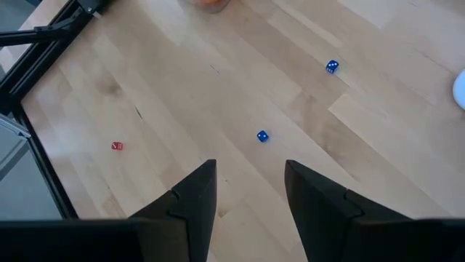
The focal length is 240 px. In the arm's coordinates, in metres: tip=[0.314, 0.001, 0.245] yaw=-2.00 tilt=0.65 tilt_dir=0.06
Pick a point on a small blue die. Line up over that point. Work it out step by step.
Small blue die: pixel (262, 135)
Spot straight below the gripper: (297, 175)
Offset right in the picture ≈ -0.050 m
Offset up in the picture ≈ 0.061 m
Picture right, in the arm's axes = (cos(yaw), sin(yaw)) = (cos(-2.00), sin(-2.00)) = (-0.416, -0.909)
Picture up, in the arm's axes = (-sin(yaw), cos(yaw)) = (0.909, -0.416)
Move = offset right × picture right + offset up × picture up = -0.050 × (-0.416, -0.909) + 0.061 × (0.909, -0.416) = (0.076, 0.020) m
Goal = tip + move = (0.314, 0.001) + (0.076, 0.020) = (0.390, 0.021) m
Distance to move = √(0.076² + 0.020²) = 0.079 m
Lined up before moving (within 0.02 m)? 0.079 ≥ 0.02, so no
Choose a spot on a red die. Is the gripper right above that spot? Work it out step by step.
Red die: pixel (117, 145)
Spot straight below the gripper: (297, 175)
Offset right in the picture ≈ -0.338 m
Offset up in the picture ≈ 0.059 m
Picture right, in the arm's axes = (cos(yaw), sin(yaw)) = (cos(-2.00), sin(-2.00)) = (-0.416, -0.909)
Picture up, in the arm's axes = (-sin(yaw), cos(yaw)) = (0.909, -0.416)
Move = offset right × picture right + offset up × picture up = -0.338 × (-0.416, -0.909) + 0.059 × (0.909, -0.416) = (0.194, 0.283) m
Goal = tip + move = (0.314, 0.001) + (0.194, 0.283) = (0.508, 0.284) m
Distance to move = √(0.194² + 0.283²) = 0.343 m
Lined up (within 0.02 m)? 0.343 ≥ 0.02, so no
